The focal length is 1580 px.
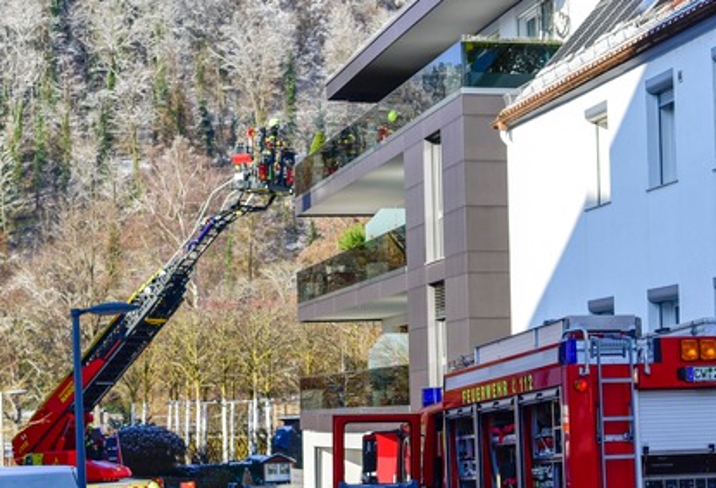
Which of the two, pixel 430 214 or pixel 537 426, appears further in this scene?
pixel 430 214

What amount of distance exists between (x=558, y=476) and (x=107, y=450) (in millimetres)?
26796

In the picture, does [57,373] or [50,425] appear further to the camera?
[57,373]

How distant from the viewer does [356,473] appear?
37.5 m

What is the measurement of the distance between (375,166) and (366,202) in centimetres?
525

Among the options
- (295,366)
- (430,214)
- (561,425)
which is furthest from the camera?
(295,366)

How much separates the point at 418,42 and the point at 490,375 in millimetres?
22460

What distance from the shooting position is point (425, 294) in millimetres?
30585

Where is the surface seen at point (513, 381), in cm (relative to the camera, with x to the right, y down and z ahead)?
(129, 115, 1311)

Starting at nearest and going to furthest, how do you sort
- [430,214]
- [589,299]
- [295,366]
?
[589,299] → [430,214] → [295,366]

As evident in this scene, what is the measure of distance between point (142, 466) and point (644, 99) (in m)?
30.3

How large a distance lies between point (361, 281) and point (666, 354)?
23.1 metres

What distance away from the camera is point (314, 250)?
77.0 meters

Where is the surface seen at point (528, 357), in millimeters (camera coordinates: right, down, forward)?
(1390, 926, 12809)

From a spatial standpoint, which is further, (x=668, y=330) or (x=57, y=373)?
(x=57, y=373)

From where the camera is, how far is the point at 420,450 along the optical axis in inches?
639

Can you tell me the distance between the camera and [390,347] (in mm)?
34592

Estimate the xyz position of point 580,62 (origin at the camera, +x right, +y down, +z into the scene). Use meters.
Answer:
(3.54, -2.88, 25.17)

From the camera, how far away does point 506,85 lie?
28491mm

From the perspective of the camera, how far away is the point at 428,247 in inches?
1207

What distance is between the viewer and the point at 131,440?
49594mm

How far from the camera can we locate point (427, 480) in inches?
627

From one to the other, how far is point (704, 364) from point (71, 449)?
25003 millimetres
